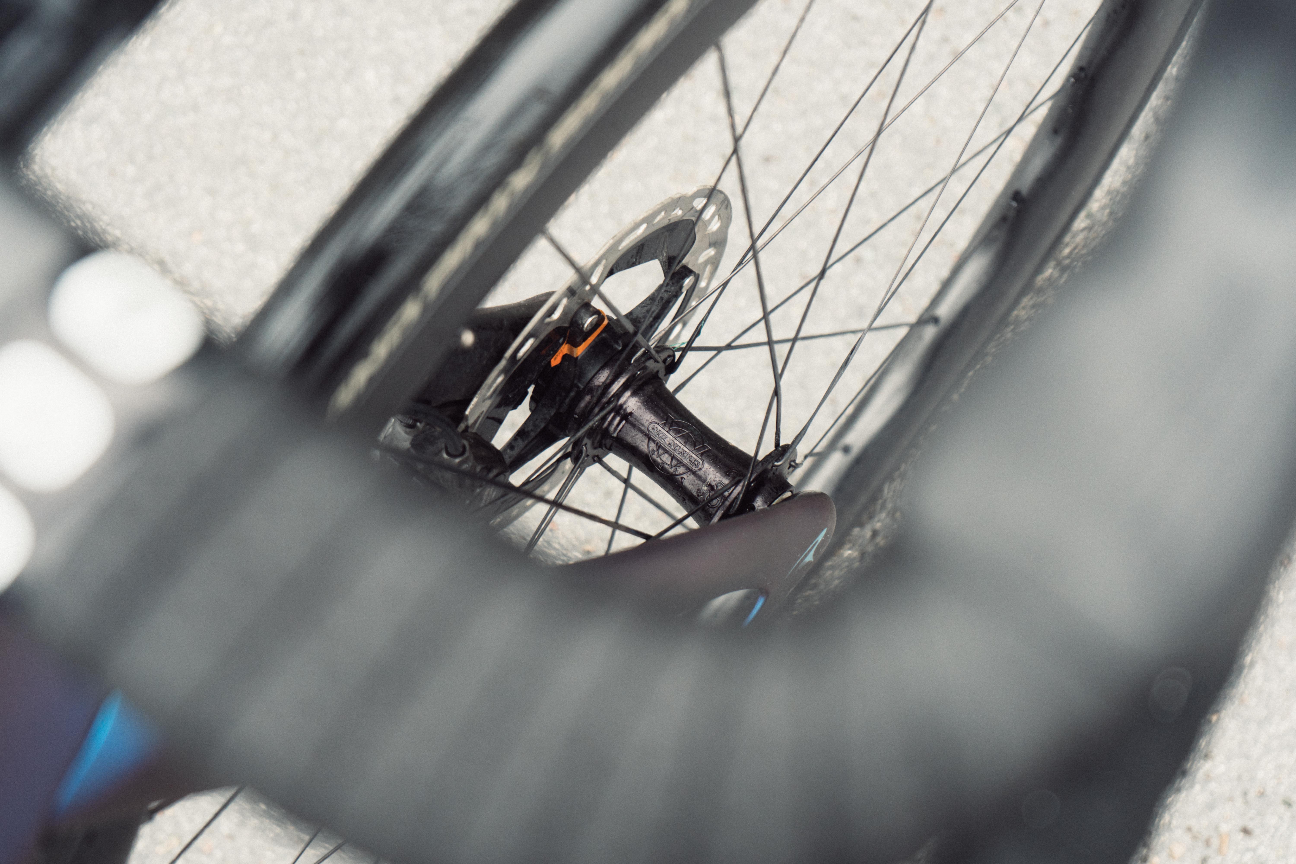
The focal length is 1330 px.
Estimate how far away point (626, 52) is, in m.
0.396
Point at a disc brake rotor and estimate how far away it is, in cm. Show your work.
Pixel: (614, 259)
Opposite edges: (464, 417), (728, 202)
Span in pixels = sqrt((728 - 464)**2 + (417 - 202)**2) = 340 px
Physical span ~ 15.4 cm
Depth = focal length * physical span / span in pixels = 1330 * 15.4 / 340 = 60.2 cm
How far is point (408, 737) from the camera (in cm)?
45.2
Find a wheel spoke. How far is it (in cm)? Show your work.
Pixel: (754, 254)
Opposite edges: (719, 48), (778, 444)
Span in pixels = sqrt((778 - 719)**2 + (444 - 48)**2) = 400 px
Physical span ~ 18.9 cm
Depth = focal length * physical span / span in pixels = 1330 * 18.9 / 400 = 62.8 cm
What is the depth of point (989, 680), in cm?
69.9
